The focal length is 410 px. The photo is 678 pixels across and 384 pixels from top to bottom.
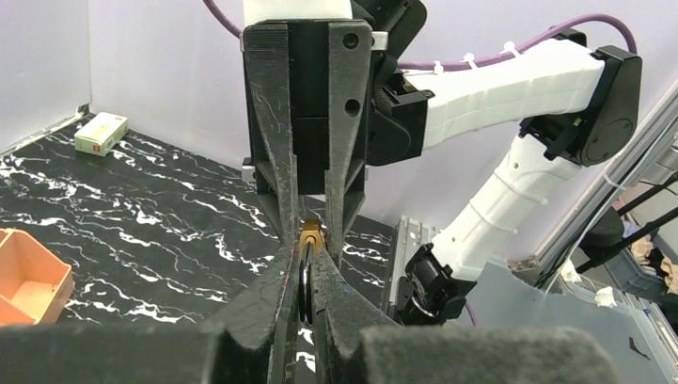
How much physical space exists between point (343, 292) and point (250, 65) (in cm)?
14.5

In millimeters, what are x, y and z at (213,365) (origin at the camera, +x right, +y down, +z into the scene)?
(-10, 14, 32)

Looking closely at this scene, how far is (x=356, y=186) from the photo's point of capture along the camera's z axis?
0.804 ft

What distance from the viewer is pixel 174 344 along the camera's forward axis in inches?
1.24

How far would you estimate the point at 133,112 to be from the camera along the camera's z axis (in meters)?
0.878

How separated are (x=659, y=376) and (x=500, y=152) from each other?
18.63 inches

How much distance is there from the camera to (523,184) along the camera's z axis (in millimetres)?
480

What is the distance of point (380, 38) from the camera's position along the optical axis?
0.248 meters

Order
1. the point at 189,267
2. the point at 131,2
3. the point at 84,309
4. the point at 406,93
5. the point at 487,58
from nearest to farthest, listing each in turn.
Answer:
the point at 406,93 → the point at 487,58 → the point at 84,309 → the point at 189,267 → the point at 131,2

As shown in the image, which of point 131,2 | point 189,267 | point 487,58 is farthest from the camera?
point 131,2

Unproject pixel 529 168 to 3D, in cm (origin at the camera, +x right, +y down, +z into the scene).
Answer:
(21.4, -2.5, 47.2)

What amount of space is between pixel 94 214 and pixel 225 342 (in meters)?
0.705

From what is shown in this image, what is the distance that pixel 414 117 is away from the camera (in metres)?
0.342

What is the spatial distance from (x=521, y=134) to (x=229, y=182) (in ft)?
1.784

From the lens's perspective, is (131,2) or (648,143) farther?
(131,2)

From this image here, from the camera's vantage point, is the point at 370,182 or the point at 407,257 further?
the point at 370,182

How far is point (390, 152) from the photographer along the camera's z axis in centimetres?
34.2

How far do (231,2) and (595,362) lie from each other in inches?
31.93

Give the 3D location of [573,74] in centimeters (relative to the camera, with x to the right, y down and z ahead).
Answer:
(21.1, -10.6, 38.4)

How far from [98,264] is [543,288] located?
32.07 inches

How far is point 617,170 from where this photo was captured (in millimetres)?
729

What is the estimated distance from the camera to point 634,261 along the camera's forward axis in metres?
2.362

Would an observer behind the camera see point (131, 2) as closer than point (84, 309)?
No
